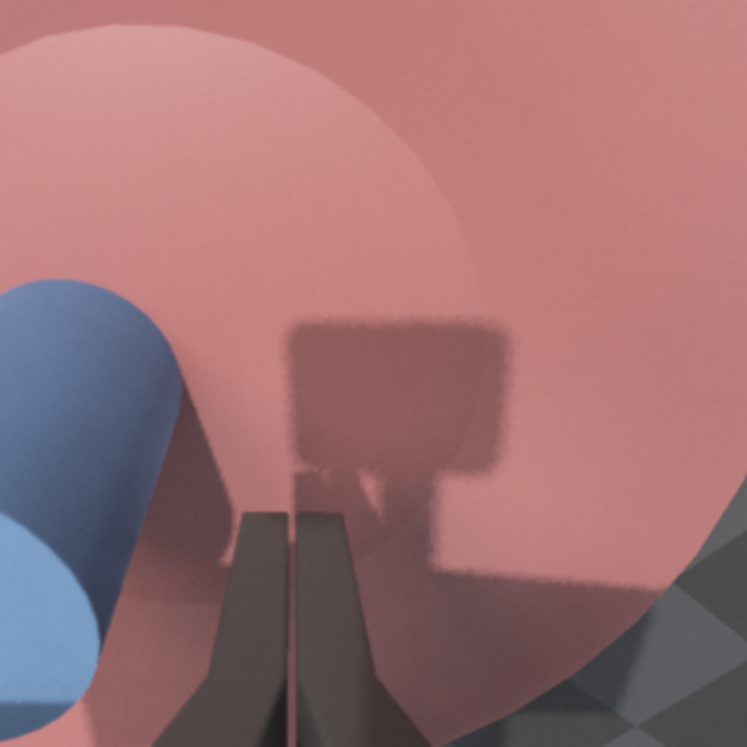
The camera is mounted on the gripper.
Input: If I want the jaws centered on the point at (545, 61) vertically in the wrist view, how far up or down do I go? Reply in plain English.
Output: Looks like 68 mm up.
Input: If I want the fingers aimed exactly at the plate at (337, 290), how do I shift them without going forward? Reply in plain English.
Output: Move 9 mm to the right and 24 mm up.
Input: How far does the point at (438, 121) sit from the gripper fingertips? Reply in plain English.
Output: Roughly 80 mm.
Input: Current distance from fingertips to the point at (193, 53)? Reply in plain English.
Output: Around 88 mm, I'd say.
Input: Where does the point at (545, 61) sit, left or right, with respect to the gripper? Reply in plain English.
Output: Hmm, right.
Input: would 20 mm of forward travel leave the gripper short of the point at (545, 61)
True or false?
Output: true
